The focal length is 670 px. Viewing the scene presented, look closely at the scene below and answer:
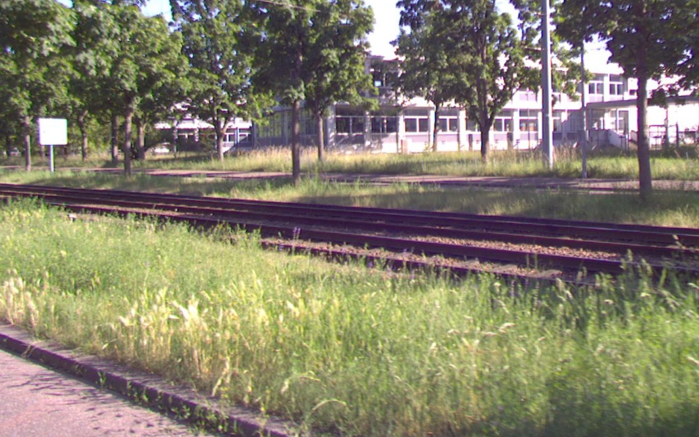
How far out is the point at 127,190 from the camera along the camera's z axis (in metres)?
28.3

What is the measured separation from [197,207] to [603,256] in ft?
47.8

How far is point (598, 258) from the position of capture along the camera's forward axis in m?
9.50

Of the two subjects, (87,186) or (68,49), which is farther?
(87,186)

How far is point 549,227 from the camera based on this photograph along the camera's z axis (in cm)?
1262

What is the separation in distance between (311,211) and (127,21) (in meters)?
7.76

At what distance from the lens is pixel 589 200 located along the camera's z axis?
1470 centimetres

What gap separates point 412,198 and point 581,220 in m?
5.15

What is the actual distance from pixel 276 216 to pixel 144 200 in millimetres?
7570

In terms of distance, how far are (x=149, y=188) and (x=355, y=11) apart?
11803 mm

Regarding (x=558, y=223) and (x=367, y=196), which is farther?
(x=367, y=196)

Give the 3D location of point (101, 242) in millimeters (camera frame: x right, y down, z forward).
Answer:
(-3491, 304, 10085)

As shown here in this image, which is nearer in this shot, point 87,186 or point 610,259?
point 610,259

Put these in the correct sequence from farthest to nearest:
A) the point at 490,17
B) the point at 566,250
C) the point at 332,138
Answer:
the point at 332,138 → the point at 490,17 → the point at 566,250

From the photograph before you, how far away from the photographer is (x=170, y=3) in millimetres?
49043

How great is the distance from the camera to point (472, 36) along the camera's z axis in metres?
31.1

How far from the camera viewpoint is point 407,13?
31.3 m

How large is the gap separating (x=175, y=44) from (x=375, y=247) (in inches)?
897

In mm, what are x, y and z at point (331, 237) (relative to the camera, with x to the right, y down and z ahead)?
(-317, 332, 12612)

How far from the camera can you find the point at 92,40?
1046 cm

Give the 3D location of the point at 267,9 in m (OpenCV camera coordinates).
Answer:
(-2.82, -6.94, 22.88)

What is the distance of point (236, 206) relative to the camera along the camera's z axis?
20.1 m

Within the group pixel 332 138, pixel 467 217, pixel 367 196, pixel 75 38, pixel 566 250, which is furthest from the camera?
pixel 332 138
